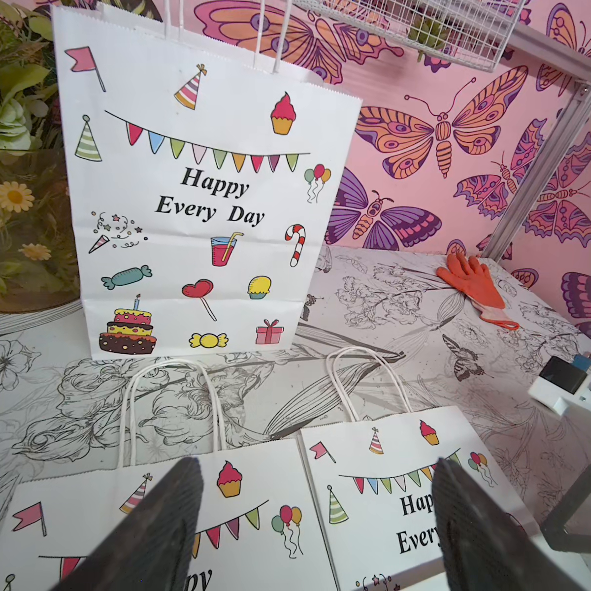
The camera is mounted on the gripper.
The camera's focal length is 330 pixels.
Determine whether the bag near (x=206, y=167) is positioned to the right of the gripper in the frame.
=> no
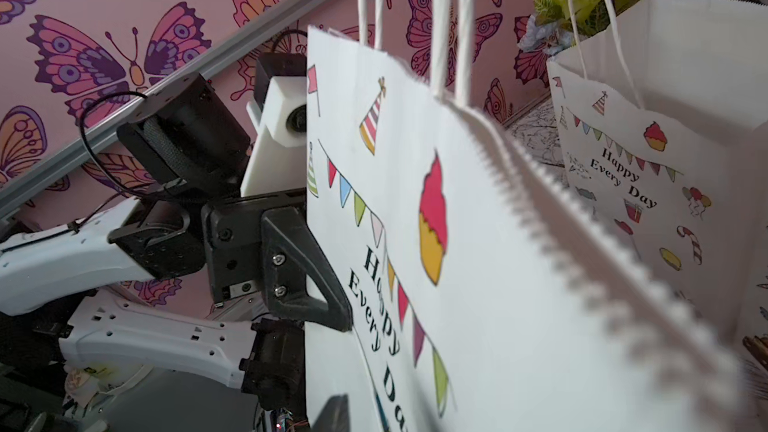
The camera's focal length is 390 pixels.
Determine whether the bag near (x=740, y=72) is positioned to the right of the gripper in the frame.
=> yes
